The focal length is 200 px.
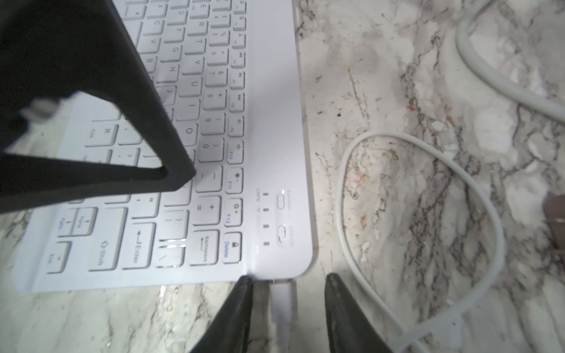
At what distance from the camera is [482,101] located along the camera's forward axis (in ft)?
0.43

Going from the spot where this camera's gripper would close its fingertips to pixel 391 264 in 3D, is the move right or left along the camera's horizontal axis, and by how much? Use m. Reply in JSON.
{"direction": "right", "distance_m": 0.055}

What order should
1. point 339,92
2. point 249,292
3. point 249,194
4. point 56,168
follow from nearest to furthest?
point 56,168 → point 249,292 → point 249,194 → point 339,92

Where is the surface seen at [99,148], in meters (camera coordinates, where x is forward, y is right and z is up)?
(0.122, -0.113, 0.015)

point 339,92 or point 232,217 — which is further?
point 339,92

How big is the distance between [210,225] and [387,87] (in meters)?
0.14

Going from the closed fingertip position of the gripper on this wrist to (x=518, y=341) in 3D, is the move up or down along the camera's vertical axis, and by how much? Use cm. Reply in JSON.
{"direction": "down", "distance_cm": 2.2}

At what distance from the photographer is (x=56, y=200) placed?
64mm

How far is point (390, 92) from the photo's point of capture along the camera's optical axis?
0.14 m

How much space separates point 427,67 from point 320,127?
3.59 inches

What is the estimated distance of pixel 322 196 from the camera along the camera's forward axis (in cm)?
11.4

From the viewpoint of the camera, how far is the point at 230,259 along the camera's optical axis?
0.330 feet

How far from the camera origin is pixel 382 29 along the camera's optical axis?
0.15 m

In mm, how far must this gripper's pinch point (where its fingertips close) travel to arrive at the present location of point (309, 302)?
15

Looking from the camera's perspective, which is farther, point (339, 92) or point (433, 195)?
point (339, 92)

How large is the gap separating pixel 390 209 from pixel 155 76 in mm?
172

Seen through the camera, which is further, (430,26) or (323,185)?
(430,26)

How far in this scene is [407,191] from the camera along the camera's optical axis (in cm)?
11.4

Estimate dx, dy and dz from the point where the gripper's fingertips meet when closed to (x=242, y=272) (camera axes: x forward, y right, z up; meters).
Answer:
(0.004, -0.021, 0.005)

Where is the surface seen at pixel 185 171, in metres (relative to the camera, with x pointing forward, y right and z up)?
(0.096, -0.048, 0.002)

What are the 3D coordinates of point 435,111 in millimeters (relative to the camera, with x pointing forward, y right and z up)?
(130, 100, 39)

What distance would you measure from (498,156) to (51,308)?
260mm

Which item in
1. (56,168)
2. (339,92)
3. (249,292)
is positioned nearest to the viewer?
(56,168)

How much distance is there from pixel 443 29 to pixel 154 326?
0.856ft

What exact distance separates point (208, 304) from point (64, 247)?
0.268 feet

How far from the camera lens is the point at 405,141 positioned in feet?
0.41

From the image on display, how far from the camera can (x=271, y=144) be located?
0.12 m
